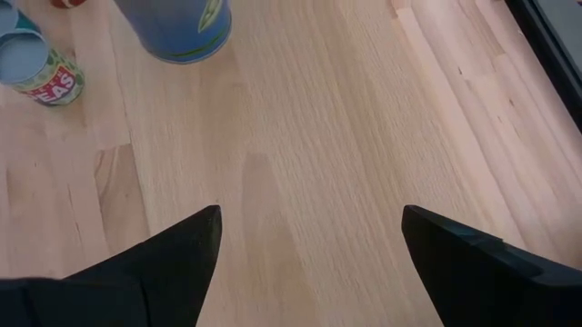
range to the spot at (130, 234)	31.3 centimetres.
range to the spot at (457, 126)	35.9 centimetres.
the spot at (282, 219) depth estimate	32.2 centimetres.
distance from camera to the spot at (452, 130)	35.7 centimetres.
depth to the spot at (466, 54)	38.5 centimetres.
